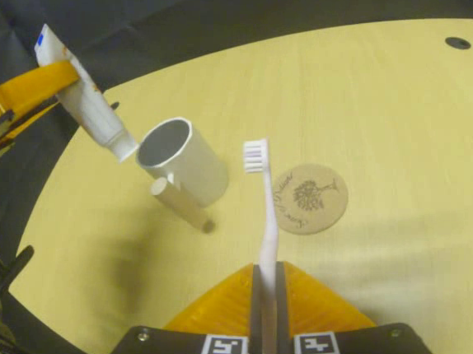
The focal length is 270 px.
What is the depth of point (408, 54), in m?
0.412
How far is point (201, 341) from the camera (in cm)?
6.4
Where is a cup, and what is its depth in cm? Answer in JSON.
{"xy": [176, 156], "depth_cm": 24.1}
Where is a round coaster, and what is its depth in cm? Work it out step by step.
Pixel: (311, 195)
Edges: (274, 204), (347, 192)
Size in pixels = sqrt((347 - 274)^2 + (204 - 192)^2) = 74 px
Real size ≈ 7.9 cm
Distance = focal length * real size / size in pixels = 270 * 7.9 / 74 = 28.8 cm
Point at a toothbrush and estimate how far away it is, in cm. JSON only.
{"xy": [256, 147], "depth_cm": 15.4}
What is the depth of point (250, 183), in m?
0.315
